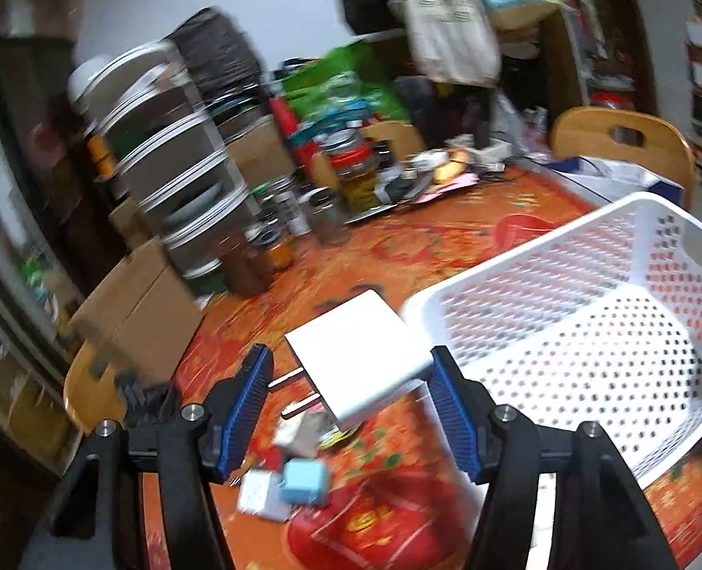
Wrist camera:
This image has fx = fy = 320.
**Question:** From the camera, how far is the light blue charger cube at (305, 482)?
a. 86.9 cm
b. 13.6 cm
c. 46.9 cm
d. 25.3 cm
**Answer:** d. 25.3 cm

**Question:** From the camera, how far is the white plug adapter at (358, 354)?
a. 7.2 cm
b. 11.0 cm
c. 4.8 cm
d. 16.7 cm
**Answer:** b. 11.0 cm

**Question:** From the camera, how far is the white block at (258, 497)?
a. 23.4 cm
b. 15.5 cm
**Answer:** a. 23.4 cm

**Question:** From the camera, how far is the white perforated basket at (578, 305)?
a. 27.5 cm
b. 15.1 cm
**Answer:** a. 27.5 cm

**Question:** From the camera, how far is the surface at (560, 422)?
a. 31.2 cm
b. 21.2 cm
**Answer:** b. 21.2 cm

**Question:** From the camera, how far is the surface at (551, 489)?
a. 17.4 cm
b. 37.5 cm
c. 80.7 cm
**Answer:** a. 17.4 cm

